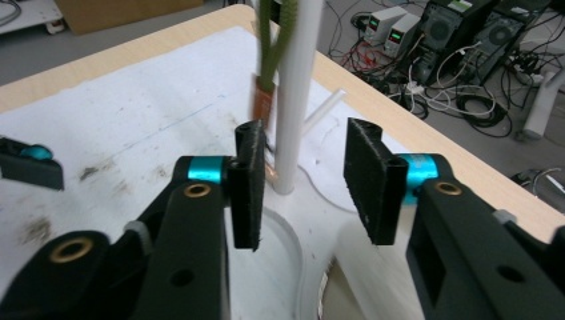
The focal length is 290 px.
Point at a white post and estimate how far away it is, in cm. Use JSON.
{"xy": [295, 72], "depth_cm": 17.0}
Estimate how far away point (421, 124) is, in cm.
37.1
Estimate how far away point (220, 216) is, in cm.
6.4
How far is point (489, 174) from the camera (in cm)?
32.7
